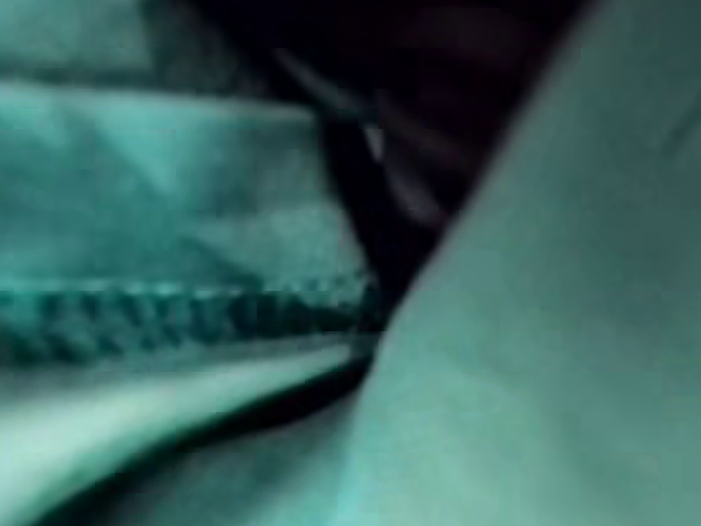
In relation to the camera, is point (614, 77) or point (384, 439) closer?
point (614, 77)

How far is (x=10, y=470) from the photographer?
5.9 cm

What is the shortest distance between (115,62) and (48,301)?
5.2 cm

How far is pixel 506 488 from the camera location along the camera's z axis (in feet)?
0.204

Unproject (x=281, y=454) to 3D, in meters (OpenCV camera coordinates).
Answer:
(-0.014, 0.038, 0.075)

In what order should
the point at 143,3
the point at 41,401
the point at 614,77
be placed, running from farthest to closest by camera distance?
the point at 143,3, the point at 41,401, the point at 614,77

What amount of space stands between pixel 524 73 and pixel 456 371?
4.2 cm

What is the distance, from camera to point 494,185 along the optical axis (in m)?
0.056

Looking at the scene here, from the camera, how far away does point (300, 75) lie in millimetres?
78

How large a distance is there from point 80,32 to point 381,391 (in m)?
0.092

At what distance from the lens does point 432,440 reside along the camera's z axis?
0.231ft

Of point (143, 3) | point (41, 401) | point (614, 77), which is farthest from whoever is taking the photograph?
point (143, 3)

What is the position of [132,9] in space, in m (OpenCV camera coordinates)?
(-0.044, -0.051, 0.083)

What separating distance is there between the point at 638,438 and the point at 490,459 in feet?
0.074

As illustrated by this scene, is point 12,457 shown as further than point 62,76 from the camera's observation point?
No

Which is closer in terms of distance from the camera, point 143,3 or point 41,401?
point 41,401

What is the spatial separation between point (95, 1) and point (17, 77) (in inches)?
0.86

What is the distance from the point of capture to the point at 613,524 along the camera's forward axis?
0.202 ft

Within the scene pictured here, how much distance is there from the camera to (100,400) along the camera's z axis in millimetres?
65

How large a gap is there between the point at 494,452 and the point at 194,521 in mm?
77

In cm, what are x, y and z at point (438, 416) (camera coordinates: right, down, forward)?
(1.5, 2.7, 6.8)

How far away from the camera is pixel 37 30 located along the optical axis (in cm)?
8.0

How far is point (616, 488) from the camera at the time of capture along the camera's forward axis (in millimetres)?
62
